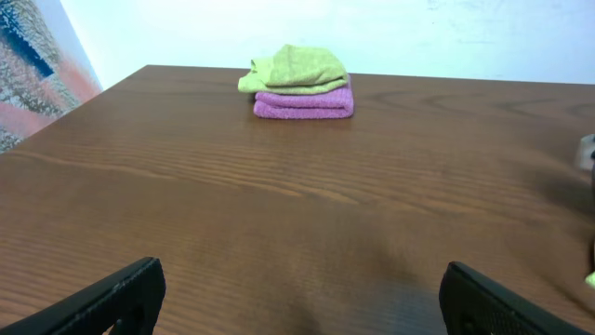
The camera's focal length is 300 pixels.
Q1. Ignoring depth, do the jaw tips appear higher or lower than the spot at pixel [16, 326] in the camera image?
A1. Higher

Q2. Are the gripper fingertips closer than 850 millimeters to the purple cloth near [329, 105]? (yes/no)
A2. Yes

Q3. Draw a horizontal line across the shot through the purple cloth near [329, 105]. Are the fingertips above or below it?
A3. Below

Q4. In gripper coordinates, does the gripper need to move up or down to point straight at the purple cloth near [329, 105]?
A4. Down

